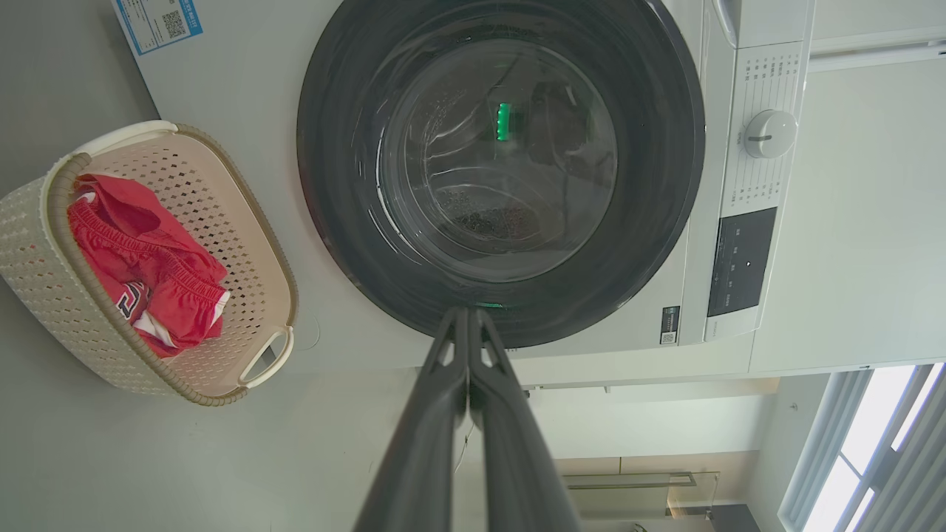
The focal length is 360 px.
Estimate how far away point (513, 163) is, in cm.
47.6
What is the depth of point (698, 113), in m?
0.371
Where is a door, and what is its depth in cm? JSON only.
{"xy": [494, 169], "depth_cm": 48.3}
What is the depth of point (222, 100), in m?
0.432
